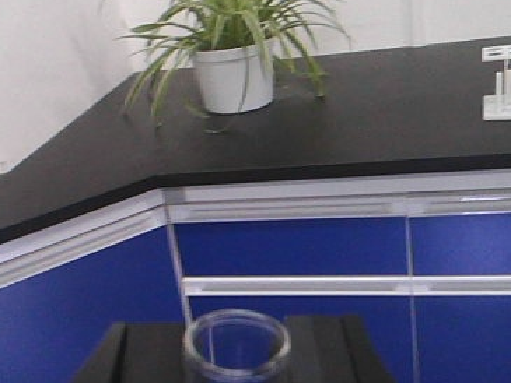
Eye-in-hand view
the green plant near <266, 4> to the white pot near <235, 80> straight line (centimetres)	15.7
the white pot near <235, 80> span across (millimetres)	144
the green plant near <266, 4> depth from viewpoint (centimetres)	131.6
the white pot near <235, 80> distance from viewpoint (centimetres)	130.8
